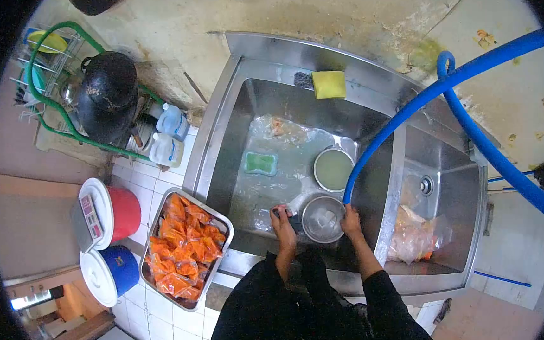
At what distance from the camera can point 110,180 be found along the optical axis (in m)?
1.353

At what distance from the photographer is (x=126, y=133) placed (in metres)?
0.811

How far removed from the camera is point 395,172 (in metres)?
0.509

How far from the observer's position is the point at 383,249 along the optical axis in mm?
476

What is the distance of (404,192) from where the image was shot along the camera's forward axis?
31.22 inches

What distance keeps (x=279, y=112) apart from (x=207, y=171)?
0.421 metres

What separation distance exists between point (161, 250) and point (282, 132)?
2.114 ft

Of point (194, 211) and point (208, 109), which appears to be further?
point (208, 109)

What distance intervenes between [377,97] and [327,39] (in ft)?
0.865

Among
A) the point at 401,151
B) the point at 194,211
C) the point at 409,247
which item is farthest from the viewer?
the point at 409,247

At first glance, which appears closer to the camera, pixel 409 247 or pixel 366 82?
pixel 366 82

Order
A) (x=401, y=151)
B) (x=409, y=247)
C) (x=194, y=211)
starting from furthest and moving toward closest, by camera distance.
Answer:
(x=409, y=247), (x=401, y=151), (x=194, y=211)

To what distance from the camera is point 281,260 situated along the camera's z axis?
1.394ft

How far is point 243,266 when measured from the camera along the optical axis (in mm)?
446

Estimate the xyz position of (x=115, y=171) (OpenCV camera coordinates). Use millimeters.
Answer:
(-1470, -1, 1386)

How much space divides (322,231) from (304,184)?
8.34 inches

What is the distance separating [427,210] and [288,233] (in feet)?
2.752

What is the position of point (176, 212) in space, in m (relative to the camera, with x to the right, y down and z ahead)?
(-0.228, 0.097, 0.414)

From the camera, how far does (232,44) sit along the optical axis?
565mm

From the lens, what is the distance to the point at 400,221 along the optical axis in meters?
0.690

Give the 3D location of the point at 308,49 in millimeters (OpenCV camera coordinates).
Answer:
(113, -401, 547)

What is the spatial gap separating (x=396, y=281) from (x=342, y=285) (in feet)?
0.657
